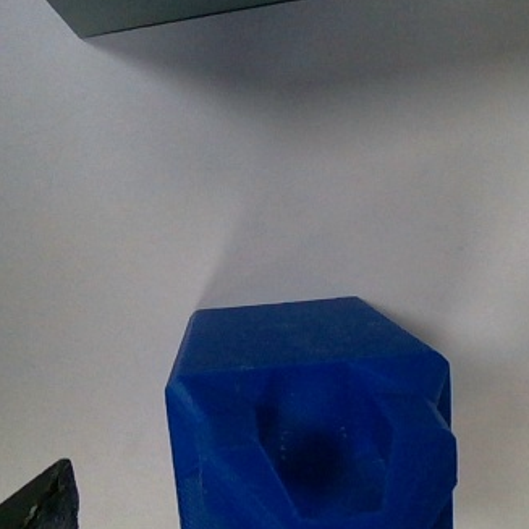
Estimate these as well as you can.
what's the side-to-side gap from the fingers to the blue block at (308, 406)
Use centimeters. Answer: Left by 0.4 cm
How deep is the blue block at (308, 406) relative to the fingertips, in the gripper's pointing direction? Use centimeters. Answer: 0.6 cm
